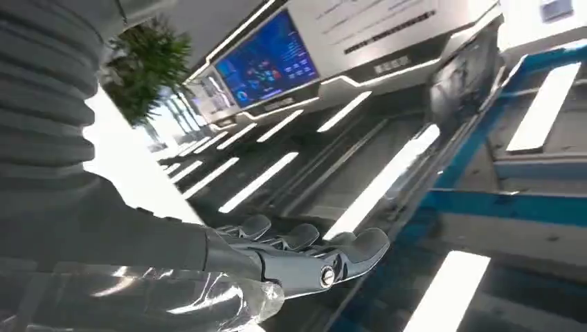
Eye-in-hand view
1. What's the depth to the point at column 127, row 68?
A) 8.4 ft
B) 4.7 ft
A) 8.4 ft
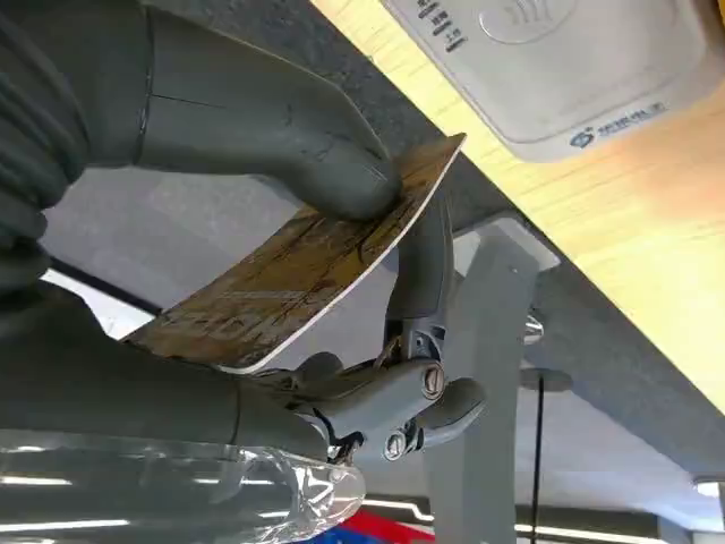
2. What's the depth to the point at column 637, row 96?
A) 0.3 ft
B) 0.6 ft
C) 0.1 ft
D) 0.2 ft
B) 0.6 ft
